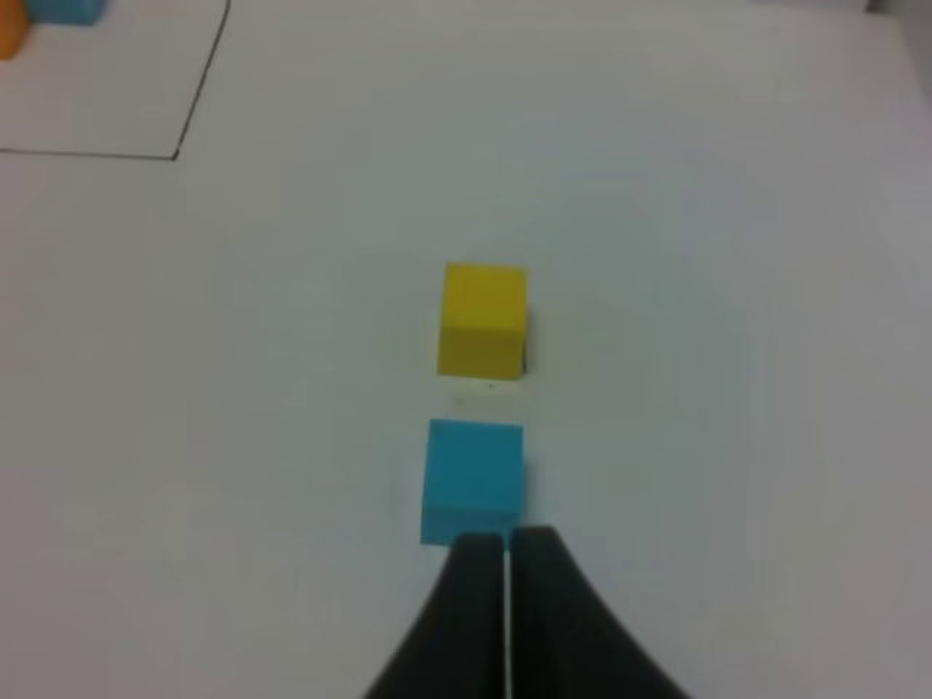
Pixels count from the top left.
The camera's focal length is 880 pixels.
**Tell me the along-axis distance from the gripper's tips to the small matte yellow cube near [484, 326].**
Close to 0.276 m.

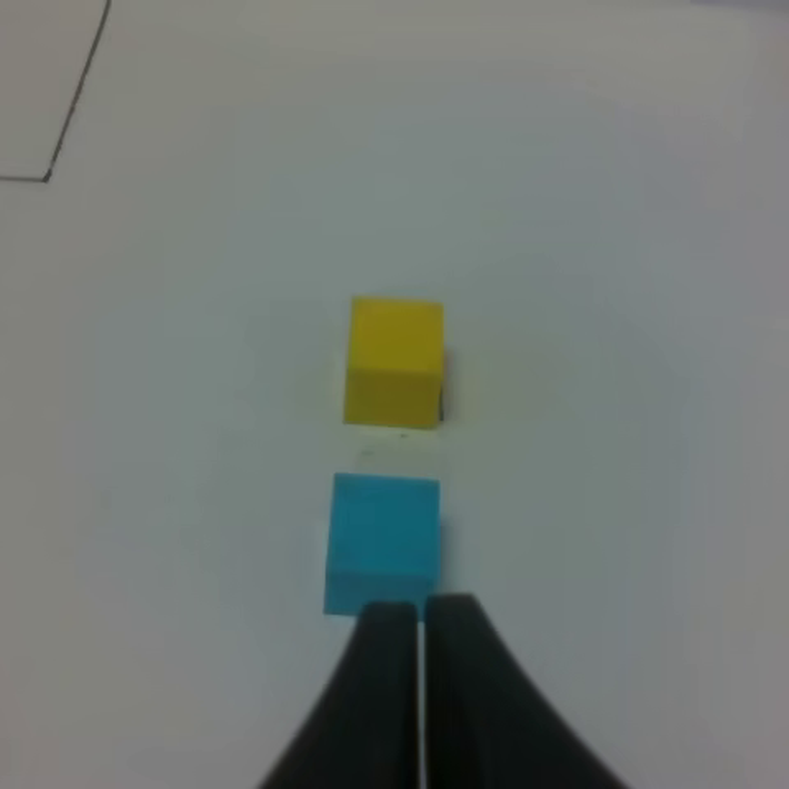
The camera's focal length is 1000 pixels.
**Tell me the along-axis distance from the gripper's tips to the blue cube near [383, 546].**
Close to 0.208 m.

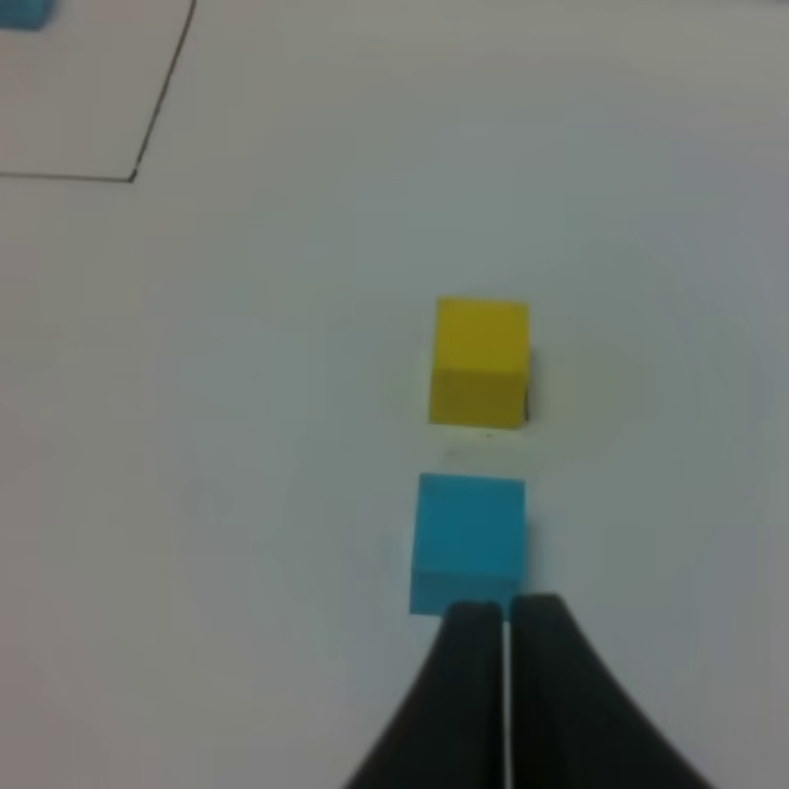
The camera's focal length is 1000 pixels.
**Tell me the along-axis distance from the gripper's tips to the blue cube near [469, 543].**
Close to 0.208 m.

